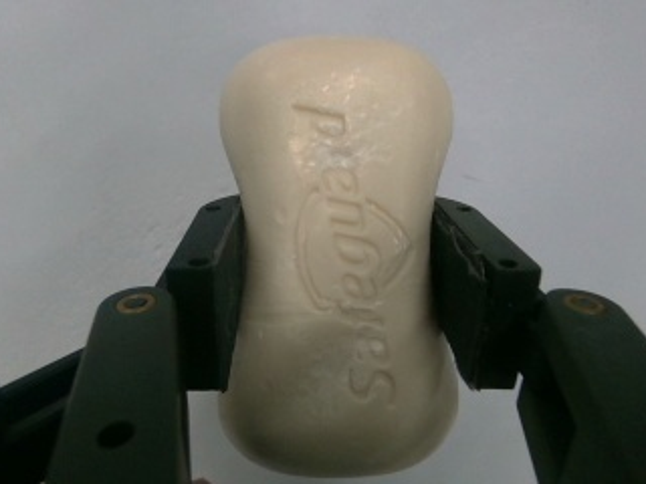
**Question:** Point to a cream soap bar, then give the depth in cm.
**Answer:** (x=342, y=251), 8.4cm

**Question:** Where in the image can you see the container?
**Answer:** No container in view, so I can't say.

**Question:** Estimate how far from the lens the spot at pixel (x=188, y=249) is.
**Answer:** approx. 7.9cm

